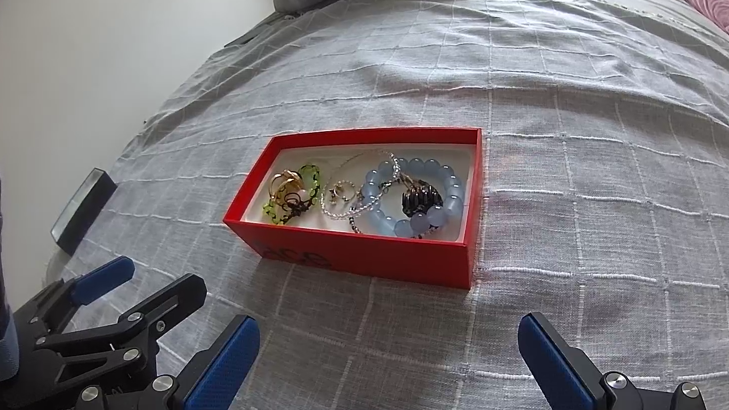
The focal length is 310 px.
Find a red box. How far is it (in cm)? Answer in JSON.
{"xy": [412, 260], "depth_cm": 17.7}
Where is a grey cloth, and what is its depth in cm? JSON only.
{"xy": [635, 217], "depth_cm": 18.9}
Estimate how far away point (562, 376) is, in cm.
7.3
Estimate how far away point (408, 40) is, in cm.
43.7
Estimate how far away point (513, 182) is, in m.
0.235
